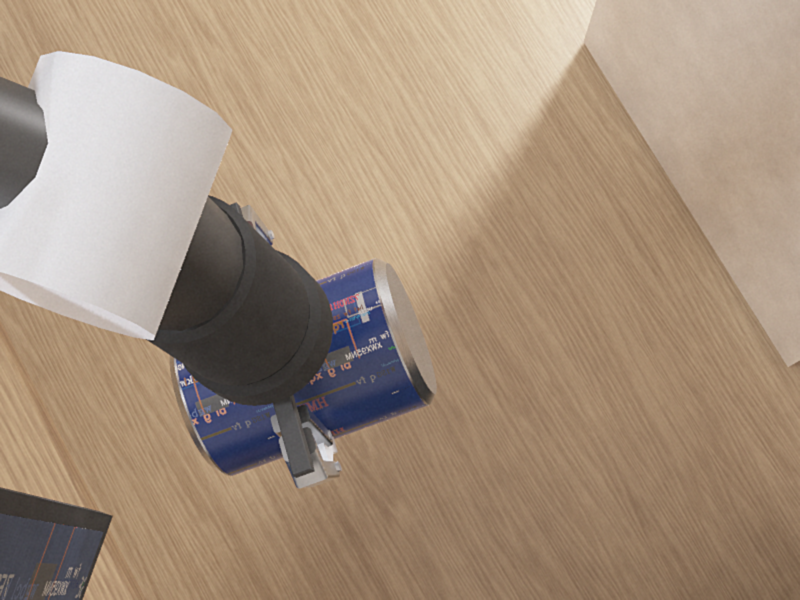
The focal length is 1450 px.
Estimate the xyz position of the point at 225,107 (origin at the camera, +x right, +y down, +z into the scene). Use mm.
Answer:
(-211, -233, 1753)

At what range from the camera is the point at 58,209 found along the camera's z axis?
0.44 m

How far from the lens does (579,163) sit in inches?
68.33

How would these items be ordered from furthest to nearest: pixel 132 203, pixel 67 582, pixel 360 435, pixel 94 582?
1. pixel 360 435
2. pixel 94 582
3. pixel 67 582
4. pixel 132 203

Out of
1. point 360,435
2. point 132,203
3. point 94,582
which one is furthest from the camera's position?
point 360,435

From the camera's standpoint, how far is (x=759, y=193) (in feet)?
4.85

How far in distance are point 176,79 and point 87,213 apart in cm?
135.0

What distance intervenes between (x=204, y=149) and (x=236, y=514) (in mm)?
1233

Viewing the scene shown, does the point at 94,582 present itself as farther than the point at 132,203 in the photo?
Yes

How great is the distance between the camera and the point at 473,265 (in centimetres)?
171.2

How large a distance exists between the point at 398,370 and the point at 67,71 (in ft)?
0.81

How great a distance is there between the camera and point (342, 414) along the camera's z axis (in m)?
0.66

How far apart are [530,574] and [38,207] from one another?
1.27m

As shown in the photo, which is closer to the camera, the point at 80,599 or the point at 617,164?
the point at 80,599

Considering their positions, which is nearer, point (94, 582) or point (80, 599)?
point (80, 599)

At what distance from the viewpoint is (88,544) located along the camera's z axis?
710mm

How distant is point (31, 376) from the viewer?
1.69 metres

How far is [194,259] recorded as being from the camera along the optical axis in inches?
19.62

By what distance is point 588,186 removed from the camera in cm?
173.0

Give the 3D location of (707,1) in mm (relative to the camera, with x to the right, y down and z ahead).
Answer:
(286, -278, 1346)

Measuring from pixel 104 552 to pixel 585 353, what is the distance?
938mm

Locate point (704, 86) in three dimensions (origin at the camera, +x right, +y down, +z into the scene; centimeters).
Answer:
(30.8, -21.6, 146.5)

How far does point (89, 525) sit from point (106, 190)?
29.9 cm
